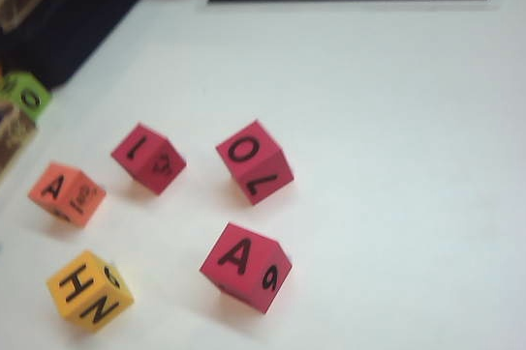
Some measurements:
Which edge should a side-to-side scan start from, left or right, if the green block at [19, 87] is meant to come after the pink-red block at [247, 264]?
Right.
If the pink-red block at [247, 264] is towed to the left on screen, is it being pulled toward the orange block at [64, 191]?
Yes.
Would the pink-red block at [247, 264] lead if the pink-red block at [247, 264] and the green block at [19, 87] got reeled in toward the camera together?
Yes.
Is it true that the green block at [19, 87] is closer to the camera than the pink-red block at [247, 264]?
No.
